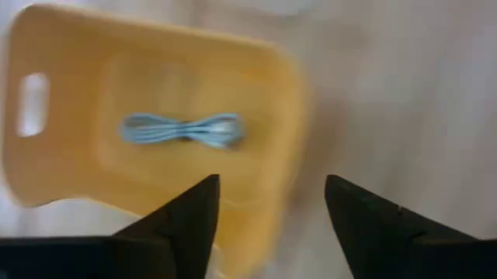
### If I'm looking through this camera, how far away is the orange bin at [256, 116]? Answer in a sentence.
It's 22.6 centimetres away.

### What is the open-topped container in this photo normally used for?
It is normally used for holding or storing items.

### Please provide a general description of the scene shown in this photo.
An open orange bin with a handle slot rests on a pale, blurred surface. A bundled light blue-grey cord lies inside it, and dark gripper fingers are visible along the lower edge of the photo.

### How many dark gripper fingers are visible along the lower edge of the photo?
Two gripper fingers

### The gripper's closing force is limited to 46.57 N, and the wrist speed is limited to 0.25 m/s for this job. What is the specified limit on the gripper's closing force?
46.57 N

